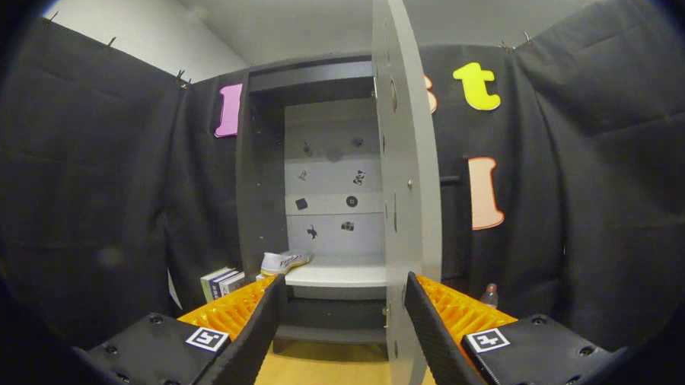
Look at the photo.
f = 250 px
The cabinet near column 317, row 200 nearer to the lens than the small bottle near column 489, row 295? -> Nope
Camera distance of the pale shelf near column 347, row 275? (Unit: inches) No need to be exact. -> 23 inches
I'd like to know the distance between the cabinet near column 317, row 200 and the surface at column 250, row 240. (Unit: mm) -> 301 millimetres
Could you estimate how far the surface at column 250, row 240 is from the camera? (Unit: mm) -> 566 millimetres
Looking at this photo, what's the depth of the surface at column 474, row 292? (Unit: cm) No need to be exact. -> 73 centimetres
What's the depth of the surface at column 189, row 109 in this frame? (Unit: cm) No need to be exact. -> 105 centimetres
